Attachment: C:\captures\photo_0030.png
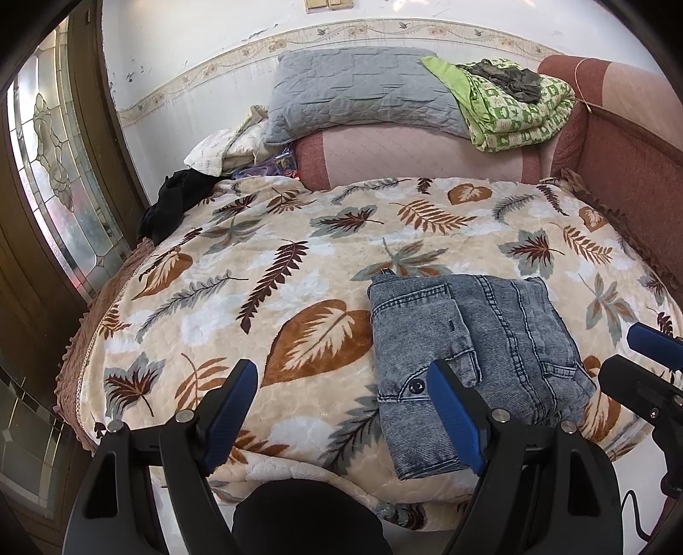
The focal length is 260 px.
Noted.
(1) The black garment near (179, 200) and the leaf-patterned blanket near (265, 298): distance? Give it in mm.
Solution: 571 millimeters
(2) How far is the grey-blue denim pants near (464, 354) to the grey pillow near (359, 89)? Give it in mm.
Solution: 721 millimeters
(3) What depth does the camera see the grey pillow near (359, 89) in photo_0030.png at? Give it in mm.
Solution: 567 millimeters
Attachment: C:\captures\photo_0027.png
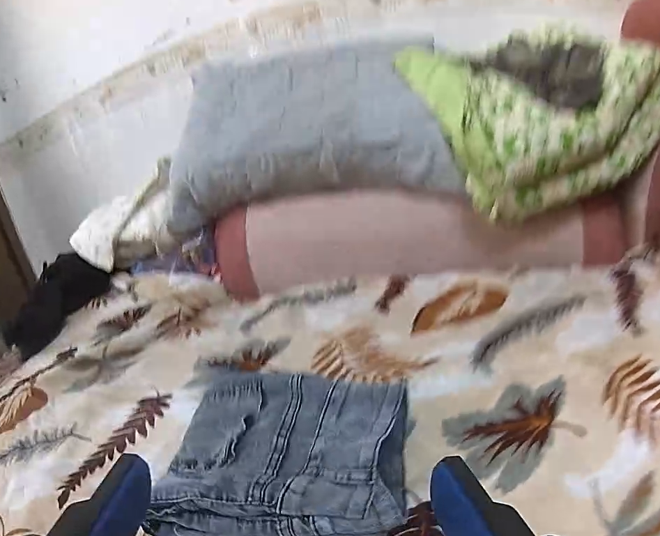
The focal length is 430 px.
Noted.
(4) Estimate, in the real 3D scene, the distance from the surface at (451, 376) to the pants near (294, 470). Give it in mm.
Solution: 229 millimeters
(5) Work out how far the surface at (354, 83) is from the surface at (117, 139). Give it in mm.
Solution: 732 millimeters
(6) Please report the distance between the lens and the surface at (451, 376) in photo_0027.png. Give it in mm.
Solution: 479 millimeters
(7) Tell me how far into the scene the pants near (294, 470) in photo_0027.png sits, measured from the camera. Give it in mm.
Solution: 339 millimeters
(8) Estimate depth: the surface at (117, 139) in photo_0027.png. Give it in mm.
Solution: 1103 millimeters
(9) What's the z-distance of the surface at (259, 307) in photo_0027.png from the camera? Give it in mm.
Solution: 767 millimeters
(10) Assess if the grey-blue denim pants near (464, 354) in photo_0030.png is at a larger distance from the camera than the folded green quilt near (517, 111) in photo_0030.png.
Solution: No
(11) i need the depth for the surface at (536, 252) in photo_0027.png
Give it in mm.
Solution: 688 millimeters
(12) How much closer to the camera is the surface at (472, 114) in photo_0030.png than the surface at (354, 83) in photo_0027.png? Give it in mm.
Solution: 253 millimeters
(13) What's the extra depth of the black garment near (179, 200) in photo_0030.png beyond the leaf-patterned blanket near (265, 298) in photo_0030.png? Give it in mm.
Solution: 285 millimeters
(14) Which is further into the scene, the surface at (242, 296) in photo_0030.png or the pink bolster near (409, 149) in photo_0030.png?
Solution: The pink bolster near (409, 149) in photo_0030.png
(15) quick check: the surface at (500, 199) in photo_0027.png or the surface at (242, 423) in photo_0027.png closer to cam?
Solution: The surface at (242, 423) in photo_0027.png
